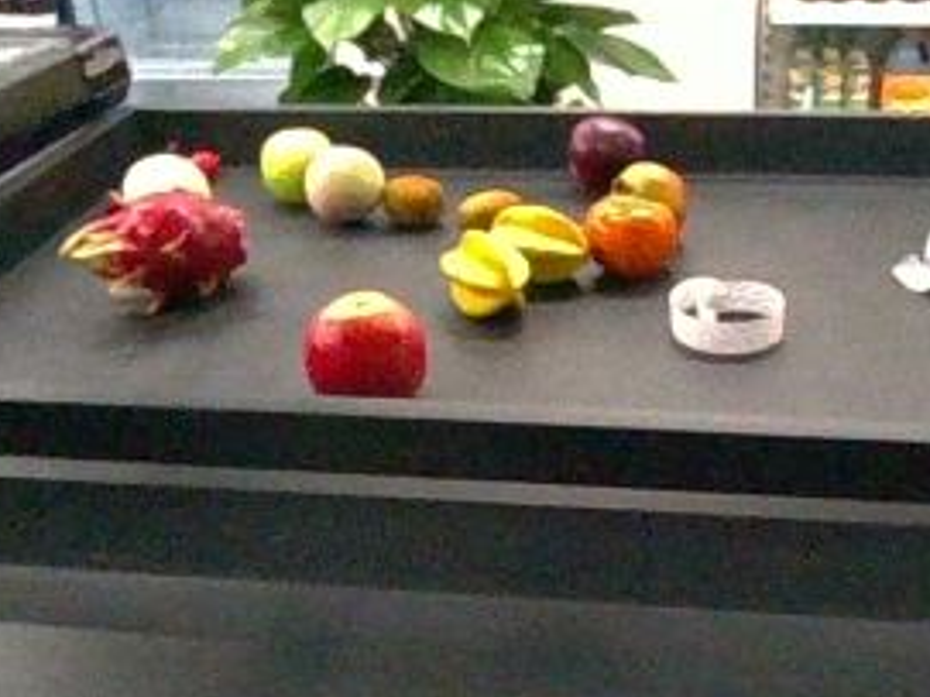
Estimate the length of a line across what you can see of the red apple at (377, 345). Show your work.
True size ≈ 9.4 cm
Edges: (307, 345), (423, 345)
Size in the image = 423 − 307 = 116 px
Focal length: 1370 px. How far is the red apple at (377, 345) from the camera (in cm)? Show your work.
Distance from the camera = focal length × true size ÷ size in the image = 1370 × 9.4 ÷ 116 = 111.0 cm
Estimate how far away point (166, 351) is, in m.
1.236
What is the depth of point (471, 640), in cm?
81.9
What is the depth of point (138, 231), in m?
1.303
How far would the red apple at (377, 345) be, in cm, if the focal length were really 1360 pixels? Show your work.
Distance from the camera = focal length × true size ÷ size in the image = 1360 × 9.4 ÷ 116 = 110.2 cm
